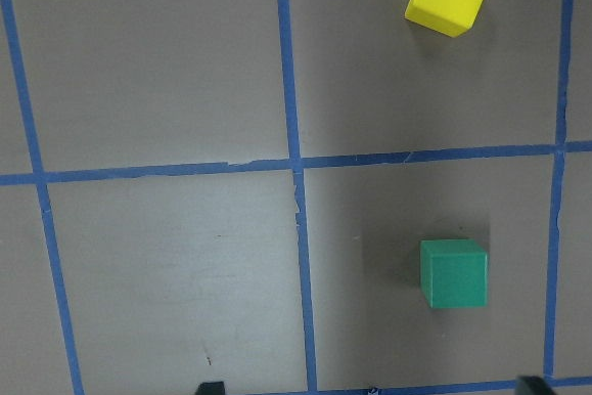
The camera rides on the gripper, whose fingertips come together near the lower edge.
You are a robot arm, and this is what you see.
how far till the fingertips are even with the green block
Around 9.8 inches
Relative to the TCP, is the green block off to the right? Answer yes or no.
Yes
